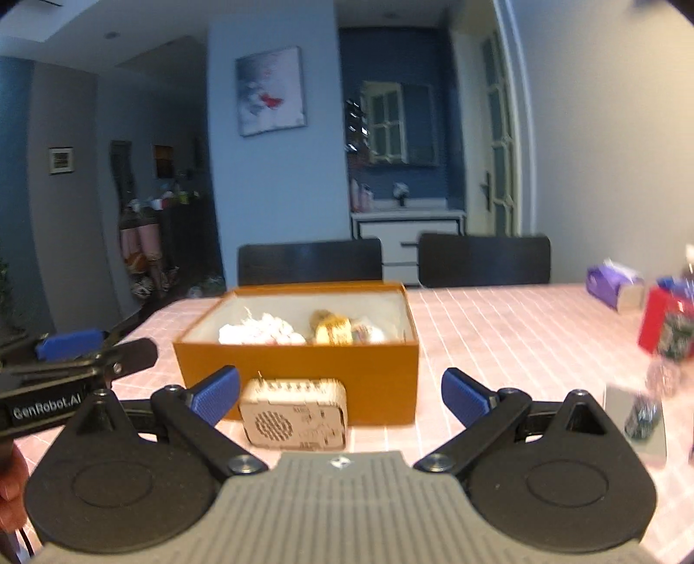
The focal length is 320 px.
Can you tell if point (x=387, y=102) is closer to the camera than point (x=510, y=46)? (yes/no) No
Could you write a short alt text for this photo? A two-jawed gripper faces an open box of assorted items on a checked table in a blue-walled home.
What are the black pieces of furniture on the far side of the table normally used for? Sitting on
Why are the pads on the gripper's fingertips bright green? The pads on the gripper's fingertips are actually blue, not green.
